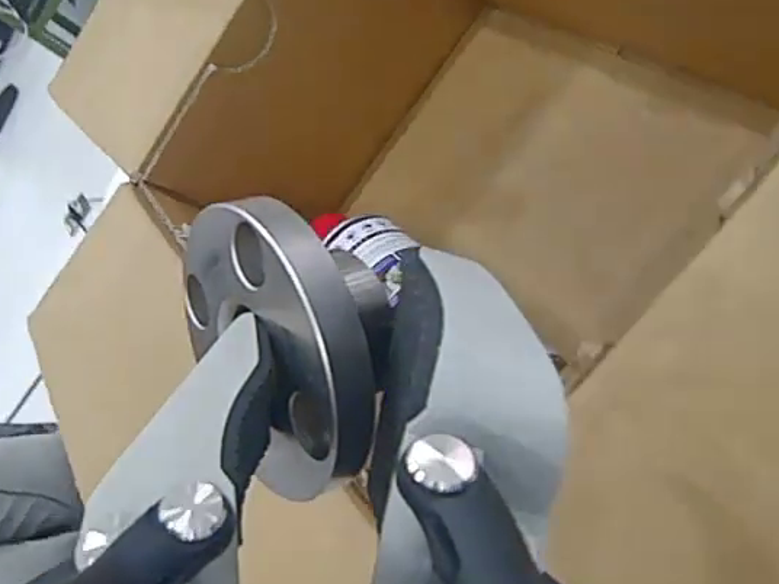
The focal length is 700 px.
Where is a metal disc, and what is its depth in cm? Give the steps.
Pixel: (253, 259)
Edge pixels: (211, 207), (355, 474)
Apparent span = sqrt((355 - 211)^2 + (474 - 207)^2) = 303 px
True span: about 5.7 cm
Depth = focal length * true span / apparent span = 700 * 5.7 / 303 = 13.2 cm
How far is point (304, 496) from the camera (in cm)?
13.0
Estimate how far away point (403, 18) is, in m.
0.453
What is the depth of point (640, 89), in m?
0.384
